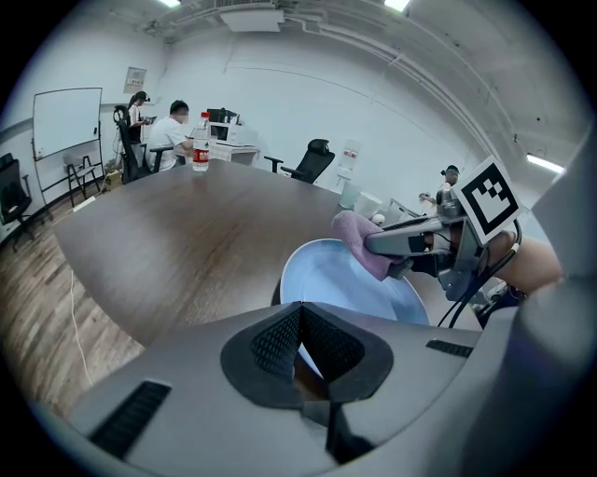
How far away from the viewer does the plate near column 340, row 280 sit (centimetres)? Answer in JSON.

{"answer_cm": 23.5}

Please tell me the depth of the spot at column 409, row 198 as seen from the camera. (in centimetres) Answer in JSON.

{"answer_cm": 244.0}

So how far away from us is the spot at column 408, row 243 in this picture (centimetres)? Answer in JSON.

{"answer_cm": 14.0}

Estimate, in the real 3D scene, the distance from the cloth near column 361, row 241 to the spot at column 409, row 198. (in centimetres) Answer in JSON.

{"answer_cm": 322.6}

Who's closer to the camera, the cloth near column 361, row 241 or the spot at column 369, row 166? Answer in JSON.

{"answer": "cloth near column 361, row 241"}

